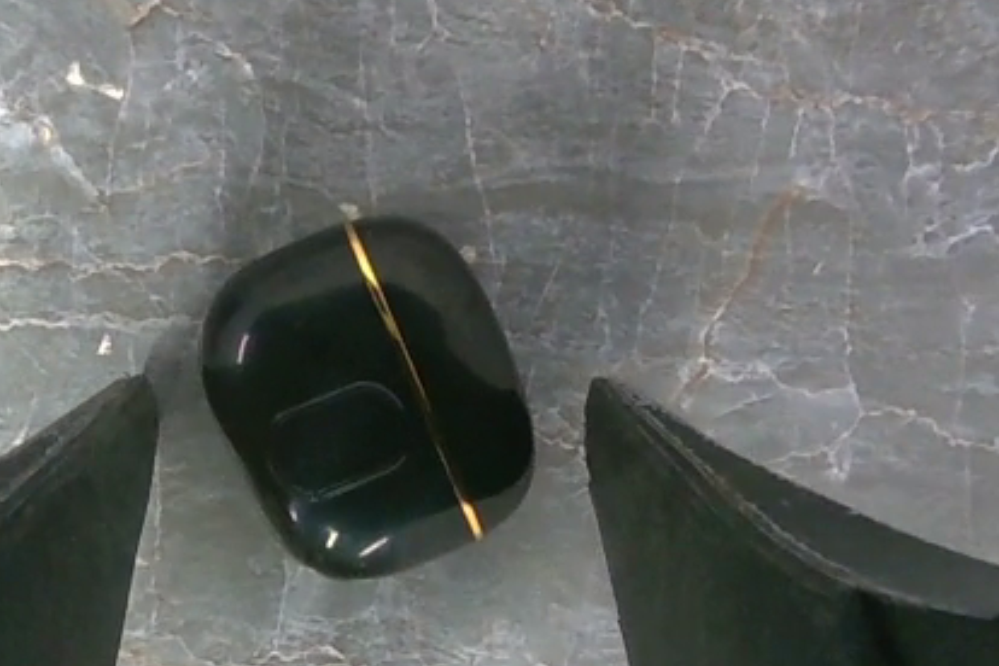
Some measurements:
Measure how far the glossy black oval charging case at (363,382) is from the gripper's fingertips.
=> 1.6 cm from the fingertips.
